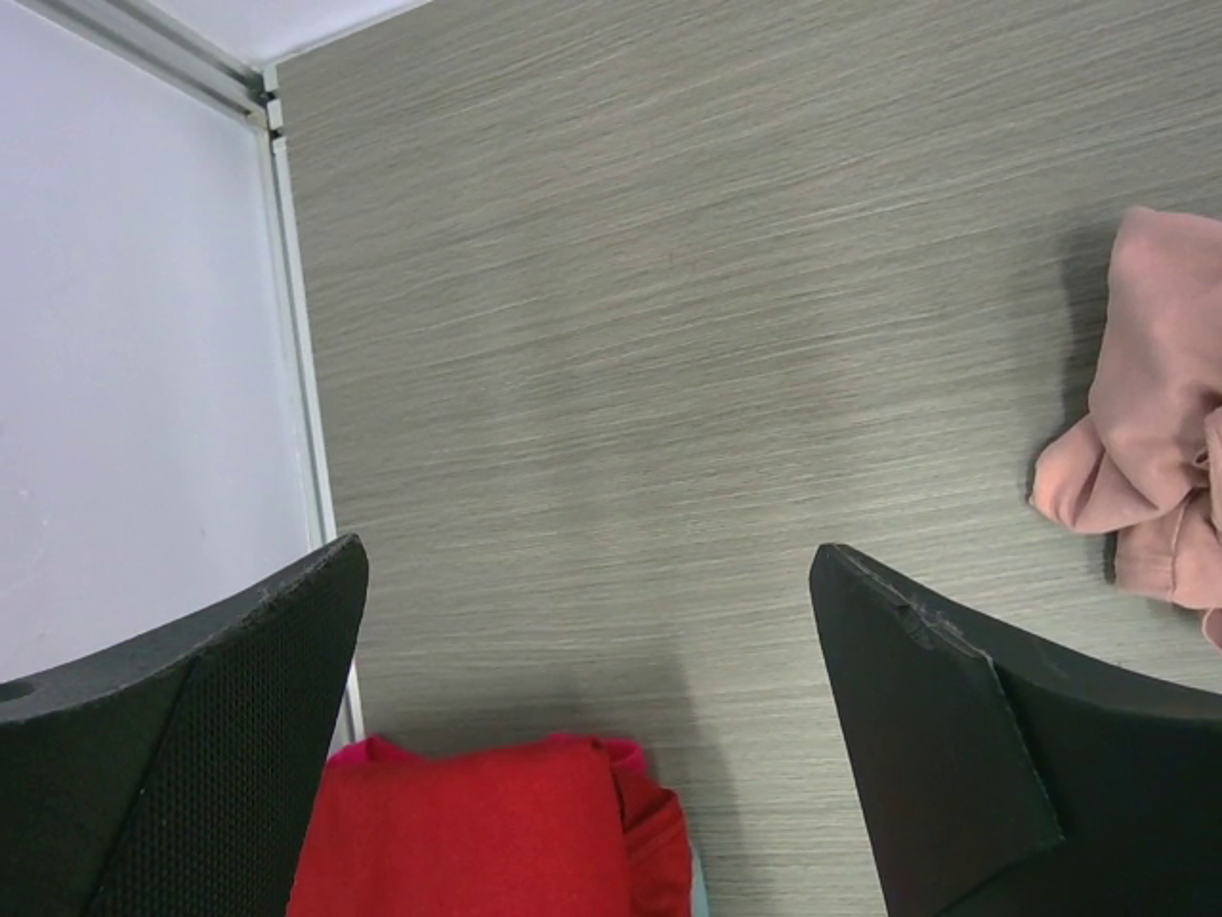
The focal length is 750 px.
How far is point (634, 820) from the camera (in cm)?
39.0
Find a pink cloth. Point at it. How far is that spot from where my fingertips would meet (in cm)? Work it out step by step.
Where the fingertips would meet: at (595, 554), depth ≈ 14.9 cm
Pink cloth: at (1135, 469), depth ≈ 34.8 cm
Forward = object depth - fingertip depth = 34.8 - 14.9 = 19.9 cm
Right of the fingertips ≈ 24.8 cm
Down from the fingertips ≈ -1.5 cm
Distance = sqrt(forward^2 + right^2 + down^2) = sqrt(19.9^2 + 24.8^2 + (-1.5)^2) = 31.8 cm
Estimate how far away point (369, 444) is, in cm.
51.5
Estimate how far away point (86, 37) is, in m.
0.460
